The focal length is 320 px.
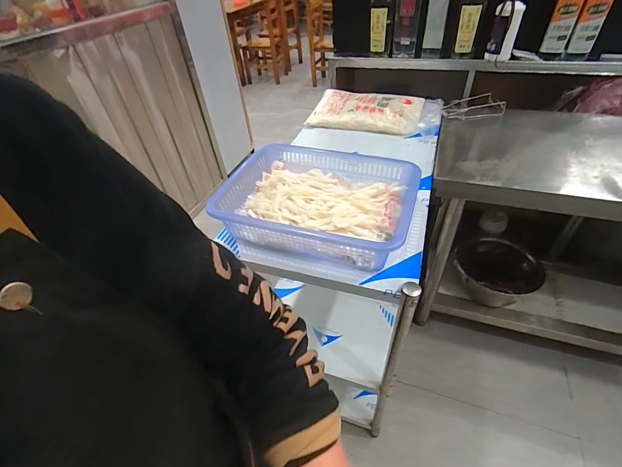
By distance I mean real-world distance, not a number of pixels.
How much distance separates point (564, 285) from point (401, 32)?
1.18 metres

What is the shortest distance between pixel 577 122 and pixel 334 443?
1.18 m

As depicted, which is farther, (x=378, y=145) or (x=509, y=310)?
(x=509, y=310)

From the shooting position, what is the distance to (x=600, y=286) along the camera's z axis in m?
1.27

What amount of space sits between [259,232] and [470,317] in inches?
36.72

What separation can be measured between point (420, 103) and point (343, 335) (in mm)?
819

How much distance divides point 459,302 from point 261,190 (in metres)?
0.89

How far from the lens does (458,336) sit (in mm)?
1304

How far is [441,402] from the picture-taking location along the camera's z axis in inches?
45.01

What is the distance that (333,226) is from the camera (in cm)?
65.7

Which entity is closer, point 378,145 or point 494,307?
point 378,145

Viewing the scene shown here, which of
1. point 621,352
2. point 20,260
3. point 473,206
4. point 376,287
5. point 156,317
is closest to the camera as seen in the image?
point 20,260

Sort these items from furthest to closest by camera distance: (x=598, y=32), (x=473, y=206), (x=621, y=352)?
(x=473, y=206) → (x=621, y=352) → (x=598, y=32)

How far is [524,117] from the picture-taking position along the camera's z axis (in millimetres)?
1041

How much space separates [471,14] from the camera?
95.0cm

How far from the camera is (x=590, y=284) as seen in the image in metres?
1.28

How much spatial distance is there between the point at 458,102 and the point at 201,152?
139.9 centimetres

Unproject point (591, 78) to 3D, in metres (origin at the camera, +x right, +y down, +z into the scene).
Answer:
(0.869, -0.479, 0.992)

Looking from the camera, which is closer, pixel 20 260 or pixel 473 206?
pixel 20 260

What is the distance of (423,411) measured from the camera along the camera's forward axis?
1125 millimetres

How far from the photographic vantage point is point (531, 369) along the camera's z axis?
119.6 cm

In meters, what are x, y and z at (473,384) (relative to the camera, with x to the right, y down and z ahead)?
(0.596, 0.555, 1.179)

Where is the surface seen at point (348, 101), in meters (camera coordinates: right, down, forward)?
(0.135, -0.477, 1.158)
